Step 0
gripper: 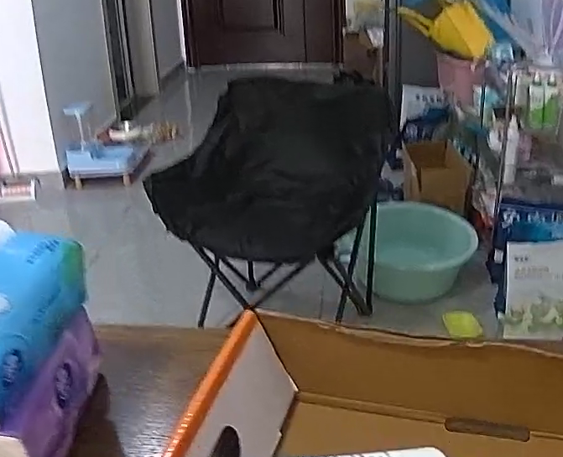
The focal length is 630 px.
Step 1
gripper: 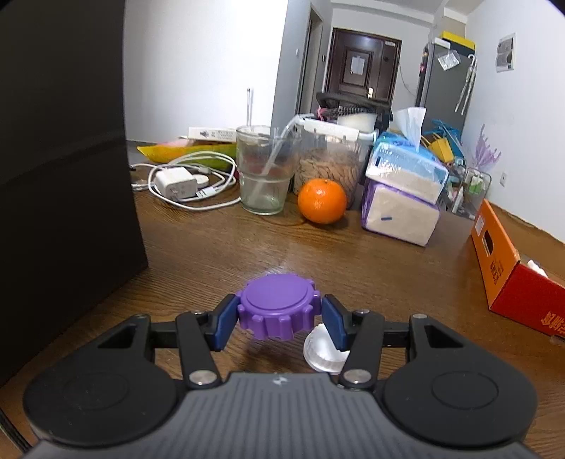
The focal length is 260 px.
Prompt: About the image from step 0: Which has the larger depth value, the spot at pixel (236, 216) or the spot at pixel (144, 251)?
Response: the spot at pixel (144, 251)

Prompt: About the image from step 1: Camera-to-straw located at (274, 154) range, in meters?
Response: about 0.32 m

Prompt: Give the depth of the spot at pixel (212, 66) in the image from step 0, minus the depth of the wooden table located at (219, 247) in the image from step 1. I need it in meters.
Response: 4.45 m

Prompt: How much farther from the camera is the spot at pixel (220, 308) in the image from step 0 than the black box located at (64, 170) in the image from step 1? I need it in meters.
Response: 1.70 m

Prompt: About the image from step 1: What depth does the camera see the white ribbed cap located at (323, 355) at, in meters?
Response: about 0.17 m

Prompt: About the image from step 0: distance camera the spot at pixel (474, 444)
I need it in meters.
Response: about 0.39 m

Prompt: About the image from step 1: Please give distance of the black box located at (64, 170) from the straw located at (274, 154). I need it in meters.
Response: about 0.24 m

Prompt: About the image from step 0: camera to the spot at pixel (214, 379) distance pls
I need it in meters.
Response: about 0.34 m

